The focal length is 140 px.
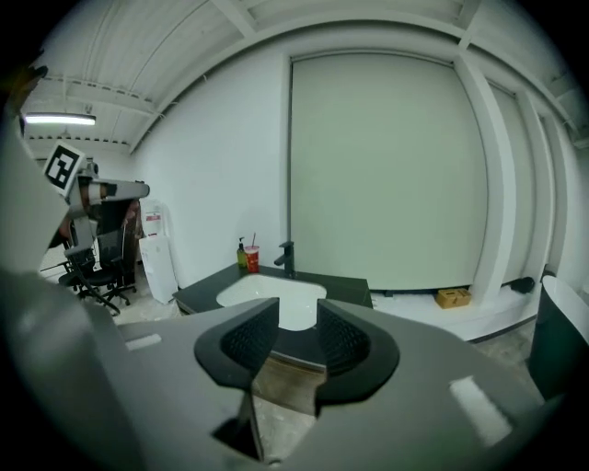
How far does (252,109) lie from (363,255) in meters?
1.283

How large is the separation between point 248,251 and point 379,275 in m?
0.843

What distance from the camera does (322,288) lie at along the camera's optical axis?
1.897ft

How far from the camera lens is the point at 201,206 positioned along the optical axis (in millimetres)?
1045

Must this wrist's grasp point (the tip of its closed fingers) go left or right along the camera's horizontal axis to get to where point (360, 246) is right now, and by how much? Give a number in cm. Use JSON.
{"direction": "right", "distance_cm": 41.8}

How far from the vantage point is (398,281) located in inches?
30.87

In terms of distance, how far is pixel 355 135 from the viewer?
725 millimetres

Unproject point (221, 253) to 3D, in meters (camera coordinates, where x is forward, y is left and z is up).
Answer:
(1.042, 0.617, -0.177)

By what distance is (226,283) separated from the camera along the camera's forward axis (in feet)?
1.965

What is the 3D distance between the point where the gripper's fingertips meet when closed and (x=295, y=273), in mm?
636

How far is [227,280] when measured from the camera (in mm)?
633

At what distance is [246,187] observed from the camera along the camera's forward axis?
877mm

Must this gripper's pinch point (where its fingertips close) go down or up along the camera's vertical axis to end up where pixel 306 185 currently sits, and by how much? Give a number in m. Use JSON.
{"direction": "up", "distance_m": 0.364}

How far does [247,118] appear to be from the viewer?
799 millimetres

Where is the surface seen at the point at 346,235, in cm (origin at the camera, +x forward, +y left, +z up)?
(85.4, -32.2, -2.0)

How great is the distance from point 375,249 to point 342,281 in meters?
0.357

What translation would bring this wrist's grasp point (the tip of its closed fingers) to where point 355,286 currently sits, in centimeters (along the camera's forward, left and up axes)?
(46.3, -27.4, -19.4)

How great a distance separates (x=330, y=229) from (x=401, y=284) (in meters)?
0.637

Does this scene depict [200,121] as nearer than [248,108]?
No

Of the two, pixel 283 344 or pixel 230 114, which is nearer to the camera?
pixel 283 344

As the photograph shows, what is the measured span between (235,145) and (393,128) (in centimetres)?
107.8

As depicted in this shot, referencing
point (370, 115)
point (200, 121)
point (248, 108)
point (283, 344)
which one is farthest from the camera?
point (200, 121)

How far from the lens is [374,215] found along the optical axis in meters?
0.776

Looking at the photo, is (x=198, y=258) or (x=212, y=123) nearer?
(x=212, y=123)

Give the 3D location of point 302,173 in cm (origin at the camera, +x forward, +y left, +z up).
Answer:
(88.4, -3.9, 39.5)

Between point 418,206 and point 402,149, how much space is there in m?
0.363

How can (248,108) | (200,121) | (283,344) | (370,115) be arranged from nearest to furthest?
(283,344) → (370,115) → (248,108) → (200,121)
